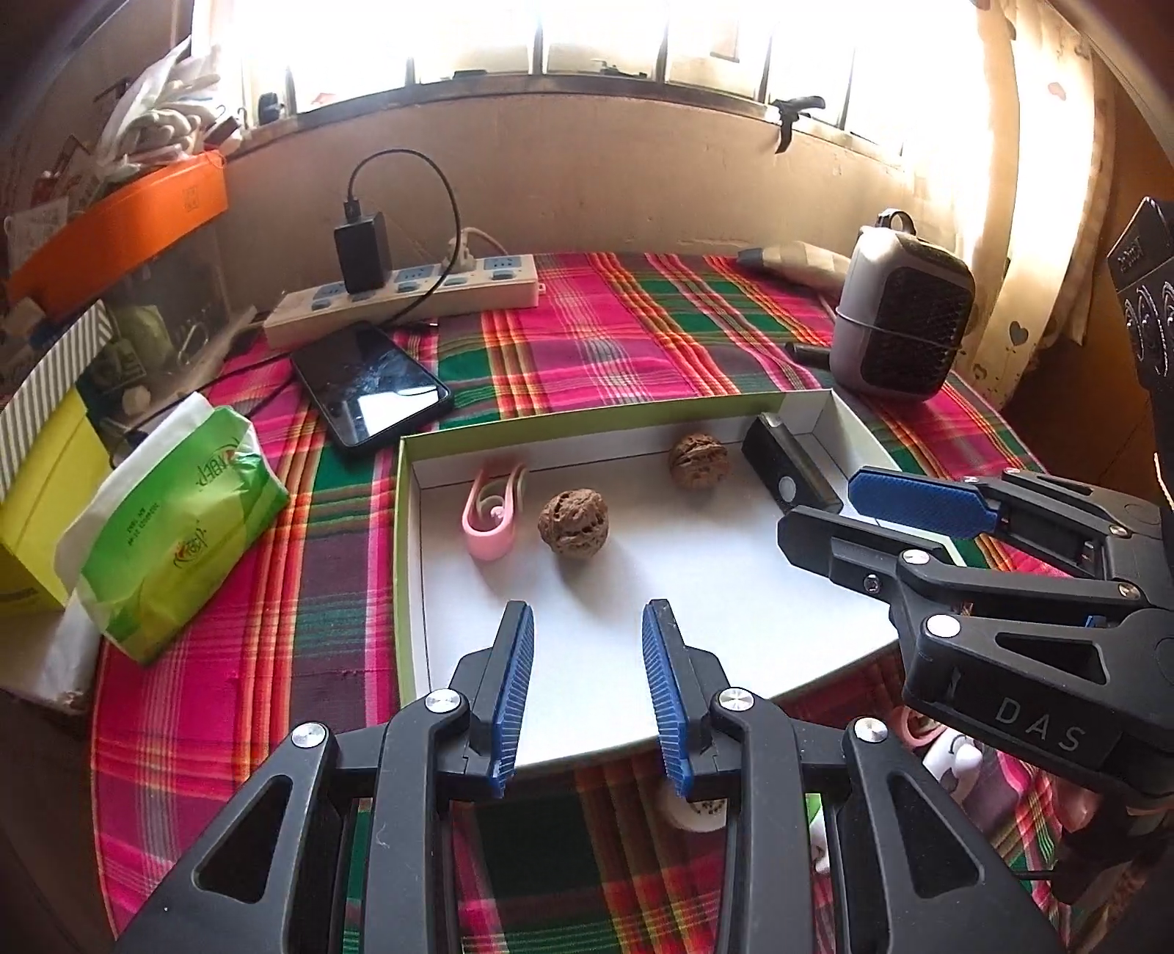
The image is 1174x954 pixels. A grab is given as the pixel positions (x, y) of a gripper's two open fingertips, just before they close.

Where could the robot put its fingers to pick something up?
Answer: [[569, 613], [570, 481]]

